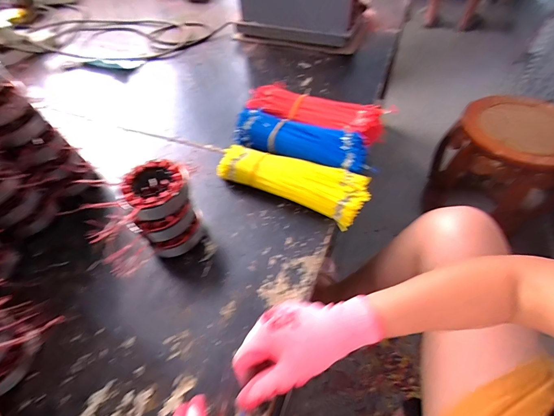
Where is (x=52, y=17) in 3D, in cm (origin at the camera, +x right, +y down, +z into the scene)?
(-73.2, -62.1, 103.3)

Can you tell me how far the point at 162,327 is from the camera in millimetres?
412

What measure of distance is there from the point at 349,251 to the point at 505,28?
1.597 metres

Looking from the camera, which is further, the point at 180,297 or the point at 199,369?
the point at 180,297

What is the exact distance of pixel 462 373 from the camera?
483 millimetres

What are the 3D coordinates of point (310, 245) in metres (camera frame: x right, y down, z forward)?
(0.050, 0.056, 0.472)

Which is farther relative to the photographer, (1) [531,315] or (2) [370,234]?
(2) [370,234]

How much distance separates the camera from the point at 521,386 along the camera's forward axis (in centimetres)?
38.4

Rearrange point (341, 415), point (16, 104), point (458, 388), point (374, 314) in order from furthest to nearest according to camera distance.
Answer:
point (341, 415) → point (458, 388) → point (16, 104) → point (374, 314)

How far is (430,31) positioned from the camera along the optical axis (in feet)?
6.201

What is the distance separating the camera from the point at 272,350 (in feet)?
1.002

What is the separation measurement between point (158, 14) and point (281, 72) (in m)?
0.570

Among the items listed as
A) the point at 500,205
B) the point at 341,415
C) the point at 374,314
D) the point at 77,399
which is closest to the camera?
the point at 374,314

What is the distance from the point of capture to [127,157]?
621mm

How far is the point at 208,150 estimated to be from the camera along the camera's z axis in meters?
0.614

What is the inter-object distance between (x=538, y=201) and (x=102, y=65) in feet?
4.442

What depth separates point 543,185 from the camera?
0.848 meters

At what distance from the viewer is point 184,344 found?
39.6 centimetres

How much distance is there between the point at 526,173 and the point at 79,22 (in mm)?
1363

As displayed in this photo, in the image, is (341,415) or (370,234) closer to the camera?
(341,415)

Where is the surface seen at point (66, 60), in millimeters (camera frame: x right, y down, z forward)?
(-556, -389, 839)

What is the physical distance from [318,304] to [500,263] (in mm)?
200

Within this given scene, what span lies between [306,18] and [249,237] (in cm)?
75.8
